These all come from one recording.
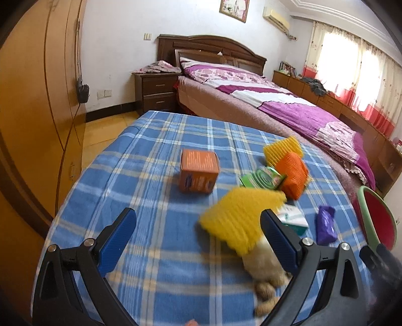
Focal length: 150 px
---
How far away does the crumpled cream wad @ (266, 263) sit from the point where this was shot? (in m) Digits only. 0.115
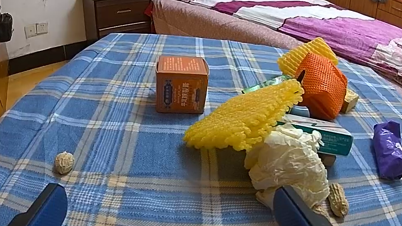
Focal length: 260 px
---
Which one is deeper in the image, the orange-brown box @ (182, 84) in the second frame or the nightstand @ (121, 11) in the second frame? nightstand
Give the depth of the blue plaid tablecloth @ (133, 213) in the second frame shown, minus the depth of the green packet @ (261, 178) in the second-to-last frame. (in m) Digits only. -0.070
